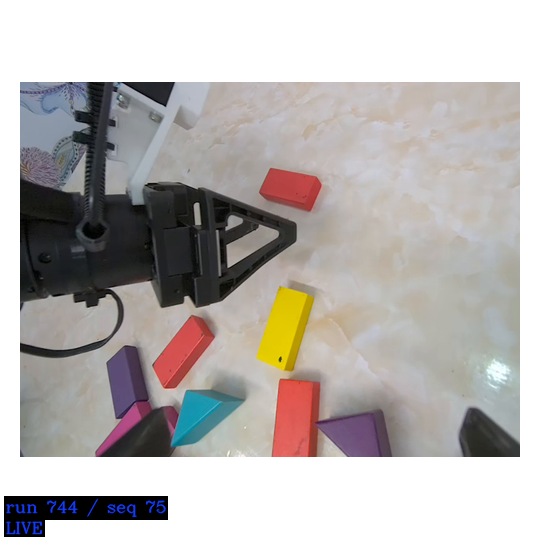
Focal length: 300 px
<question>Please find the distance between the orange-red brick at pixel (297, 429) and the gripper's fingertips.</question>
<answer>About 13.8 cm.</answer>
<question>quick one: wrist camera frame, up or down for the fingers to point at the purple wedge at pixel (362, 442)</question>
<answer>Should be down.</answer>
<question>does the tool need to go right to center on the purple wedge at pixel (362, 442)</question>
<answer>Yes.</answer>
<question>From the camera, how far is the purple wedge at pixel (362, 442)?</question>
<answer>Around 18.4 cm.</answer>
